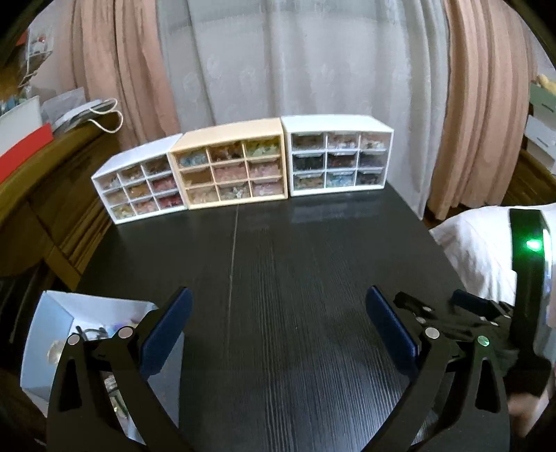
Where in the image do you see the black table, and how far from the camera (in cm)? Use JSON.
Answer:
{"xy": [278, 278], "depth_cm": 24.2}

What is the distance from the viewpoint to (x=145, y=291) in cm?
23.4

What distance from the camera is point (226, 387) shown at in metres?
0.151

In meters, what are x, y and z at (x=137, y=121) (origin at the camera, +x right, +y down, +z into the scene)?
(-0.487, -0.374, 0.553)

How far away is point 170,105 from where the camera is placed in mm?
611

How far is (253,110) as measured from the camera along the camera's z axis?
28.46 inches

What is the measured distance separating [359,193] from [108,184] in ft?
1.540

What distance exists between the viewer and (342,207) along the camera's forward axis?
0.333m

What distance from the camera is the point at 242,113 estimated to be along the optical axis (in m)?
0.726

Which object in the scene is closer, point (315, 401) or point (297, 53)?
point (315, 401)

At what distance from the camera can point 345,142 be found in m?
0.311

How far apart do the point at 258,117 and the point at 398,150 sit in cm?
65.4

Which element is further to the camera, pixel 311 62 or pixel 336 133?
pixel 311 62

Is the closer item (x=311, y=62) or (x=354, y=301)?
(x=354, y=301)

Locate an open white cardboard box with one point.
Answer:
(49,320)

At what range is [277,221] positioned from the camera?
319 millimetres

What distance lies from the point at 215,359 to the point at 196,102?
841mm

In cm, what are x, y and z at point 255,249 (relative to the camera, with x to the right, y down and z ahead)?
(-2.9, 2.7, 28.0)

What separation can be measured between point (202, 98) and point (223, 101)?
0.087 meters
